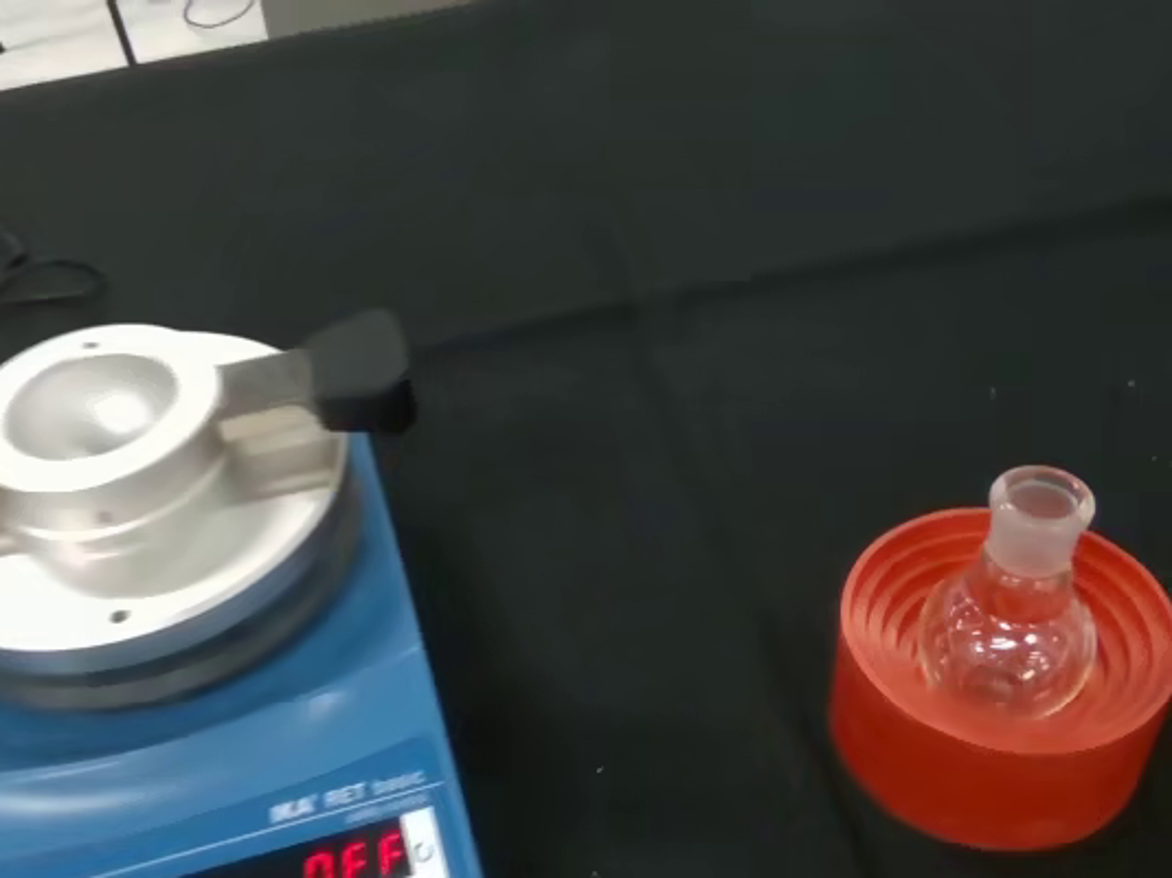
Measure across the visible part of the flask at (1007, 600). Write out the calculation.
Real size ≈ 7.1 cm
Endpoints: (1007, 473), (1007, 721)
Size in pixels = 721 - 473 = 248 px
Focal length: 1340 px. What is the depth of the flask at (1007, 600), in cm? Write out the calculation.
Depth = focal length · real size / size in pixels = 1340 · 7.1 / 248 = 38.4 cm
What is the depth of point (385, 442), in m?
0.56
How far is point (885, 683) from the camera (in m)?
0.39
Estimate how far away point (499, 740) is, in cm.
44.4
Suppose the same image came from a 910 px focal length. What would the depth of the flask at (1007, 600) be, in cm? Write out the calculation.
Depth = focal length · real size / size in pixels = 910 · 7.1 / 248 = 26.1 cm
